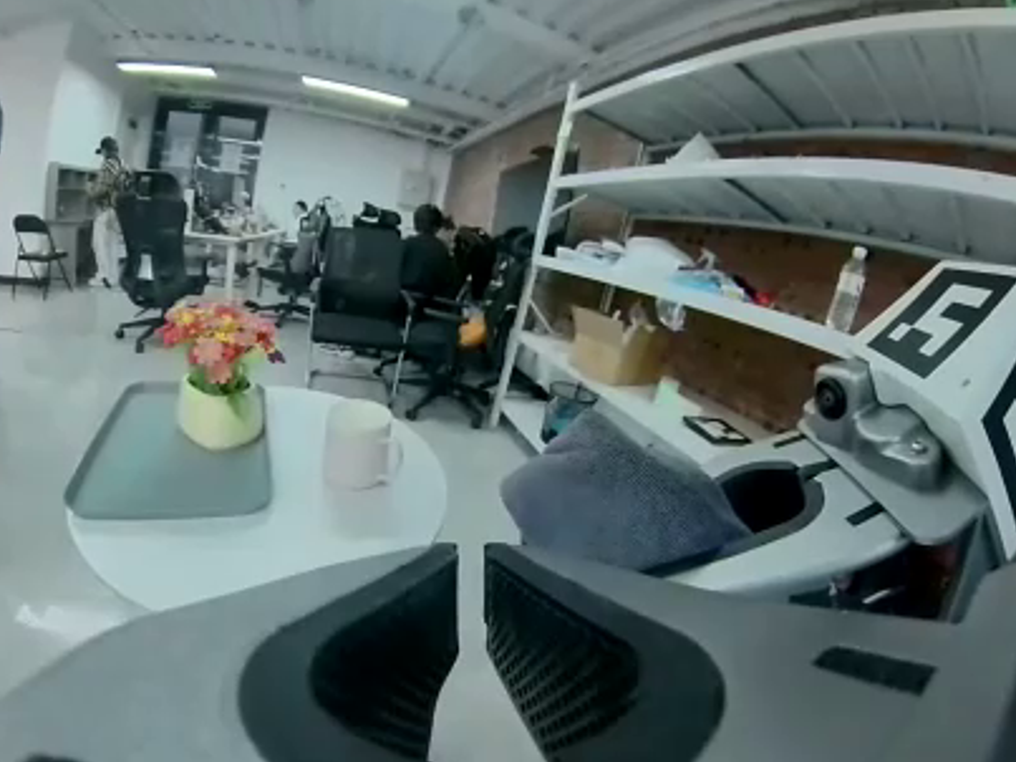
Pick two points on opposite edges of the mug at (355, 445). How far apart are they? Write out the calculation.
Real size ≈ 8.2 cm
Endpoints: (326, 445), (394, 445)
Size in pixels = 394 - 326 = 68 px
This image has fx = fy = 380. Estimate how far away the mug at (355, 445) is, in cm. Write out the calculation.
Depth = focal length · real size / size in pixels = 380 · 8.2 / 68 = 45.8 cm
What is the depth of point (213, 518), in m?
0.342
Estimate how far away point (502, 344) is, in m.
2.133
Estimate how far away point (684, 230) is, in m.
1.753
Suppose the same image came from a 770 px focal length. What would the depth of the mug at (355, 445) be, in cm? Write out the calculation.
Depth = focal length · real size / size in pixels = 770 · 8.2 / 68 = 92.9 cm
